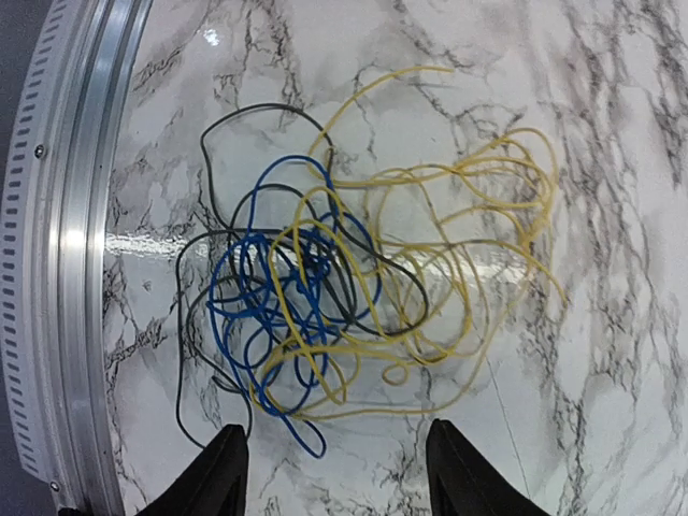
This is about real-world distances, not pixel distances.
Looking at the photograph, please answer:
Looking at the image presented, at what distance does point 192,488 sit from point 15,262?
26.8 cm

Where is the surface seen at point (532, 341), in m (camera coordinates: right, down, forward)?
(0.113, 0.049, 0.188)

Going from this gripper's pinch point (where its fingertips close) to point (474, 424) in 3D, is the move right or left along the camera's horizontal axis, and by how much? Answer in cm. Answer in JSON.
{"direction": "right", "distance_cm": 8.0}

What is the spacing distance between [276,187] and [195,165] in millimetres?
52

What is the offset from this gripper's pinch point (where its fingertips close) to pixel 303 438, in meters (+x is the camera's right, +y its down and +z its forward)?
(-0.019, 0.054, 0.102)

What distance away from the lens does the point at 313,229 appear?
0.191 meters

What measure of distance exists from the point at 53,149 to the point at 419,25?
0.266m

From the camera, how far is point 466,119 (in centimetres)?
19.1

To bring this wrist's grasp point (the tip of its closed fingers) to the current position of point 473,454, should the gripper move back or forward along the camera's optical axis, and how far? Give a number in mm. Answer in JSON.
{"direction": "back", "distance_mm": 21}

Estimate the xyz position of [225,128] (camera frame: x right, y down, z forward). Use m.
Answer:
(-0.063, -0.073, 0.200)

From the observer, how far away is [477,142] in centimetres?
19.0

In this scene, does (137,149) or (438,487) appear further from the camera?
(137,149)

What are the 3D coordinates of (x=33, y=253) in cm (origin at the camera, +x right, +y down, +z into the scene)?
(-22.1, -0.1, 21.0)

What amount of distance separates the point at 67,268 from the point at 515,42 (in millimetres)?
330

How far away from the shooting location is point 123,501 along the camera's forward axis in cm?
20.5

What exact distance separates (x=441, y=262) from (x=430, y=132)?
7.1 cm

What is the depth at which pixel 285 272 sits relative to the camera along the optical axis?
192mm

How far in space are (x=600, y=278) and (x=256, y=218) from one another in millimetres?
207

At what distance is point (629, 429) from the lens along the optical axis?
18.2 cm

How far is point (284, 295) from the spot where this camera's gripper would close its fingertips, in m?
0.107

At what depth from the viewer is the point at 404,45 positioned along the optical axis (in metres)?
0.193

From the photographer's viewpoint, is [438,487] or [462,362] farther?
[462,362]

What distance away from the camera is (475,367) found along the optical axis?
0.624 ft

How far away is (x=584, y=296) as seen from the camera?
18.6cm
